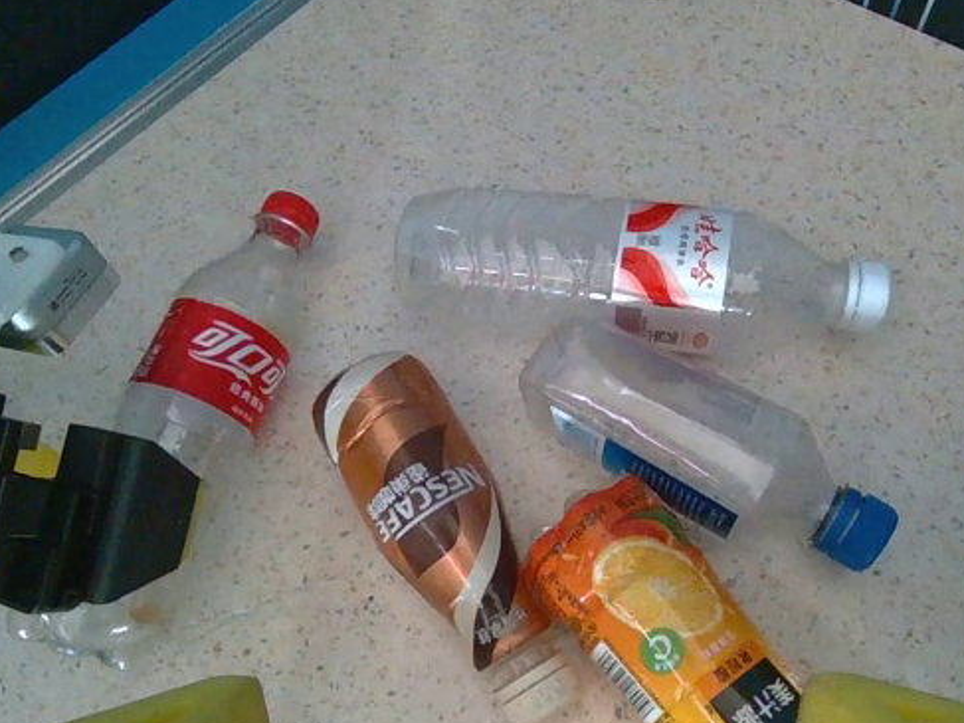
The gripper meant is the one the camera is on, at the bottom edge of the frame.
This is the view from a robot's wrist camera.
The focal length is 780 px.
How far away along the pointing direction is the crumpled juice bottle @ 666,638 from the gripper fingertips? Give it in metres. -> 0.145 metres
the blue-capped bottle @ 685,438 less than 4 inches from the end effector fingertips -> no
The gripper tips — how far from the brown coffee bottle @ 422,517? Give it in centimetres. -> 21.8 centimetres
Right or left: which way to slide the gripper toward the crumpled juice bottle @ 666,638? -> right
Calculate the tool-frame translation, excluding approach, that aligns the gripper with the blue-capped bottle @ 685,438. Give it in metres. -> 0.065 metres right, 0.073 metres down
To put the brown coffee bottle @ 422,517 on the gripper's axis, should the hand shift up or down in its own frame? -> down
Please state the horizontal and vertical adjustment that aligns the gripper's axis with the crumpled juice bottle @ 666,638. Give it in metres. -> 0.050 metres right, 0.117 metres down
